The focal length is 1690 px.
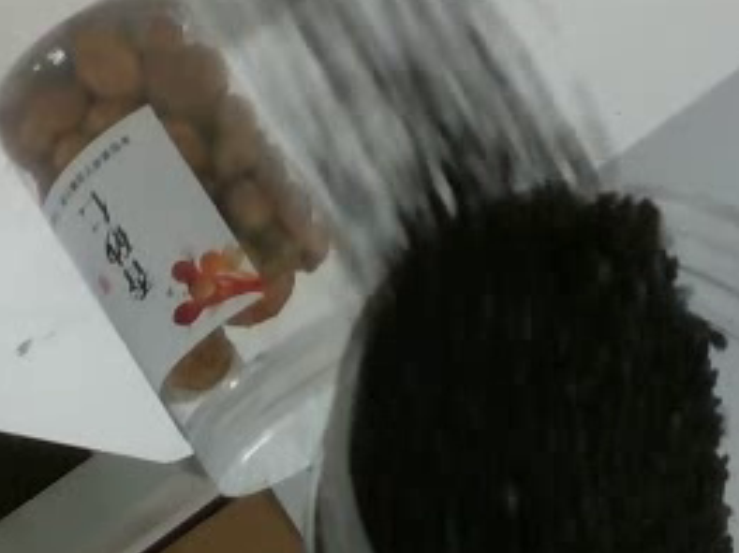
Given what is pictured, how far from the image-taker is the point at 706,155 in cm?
95.5

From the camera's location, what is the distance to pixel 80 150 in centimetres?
42.7

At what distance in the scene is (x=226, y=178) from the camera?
1.396 ft

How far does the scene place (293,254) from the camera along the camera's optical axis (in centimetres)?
42.4

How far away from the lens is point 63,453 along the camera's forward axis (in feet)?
4.34

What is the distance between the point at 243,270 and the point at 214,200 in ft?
0.07

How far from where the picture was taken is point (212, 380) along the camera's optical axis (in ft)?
1.35

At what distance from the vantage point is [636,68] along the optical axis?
2.462ft

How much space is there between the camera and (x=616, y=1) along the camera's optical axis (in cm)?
66.3

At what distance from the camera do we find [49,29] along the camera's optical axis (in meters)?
0.43

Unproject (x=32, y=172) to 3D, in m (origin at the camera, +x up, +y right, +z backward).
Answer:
(0.027, -0.087, -0.439)

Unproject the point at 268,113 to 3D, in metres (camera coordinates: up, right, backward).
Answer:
(0.052, -0.032, -0.545)

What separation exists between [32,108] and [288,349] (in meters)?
0.09

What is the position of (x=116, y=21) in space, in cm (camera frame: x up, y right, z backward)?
(6.5, -6.4, -43.7)

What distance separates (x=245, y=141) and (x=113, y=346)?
0.789 feet
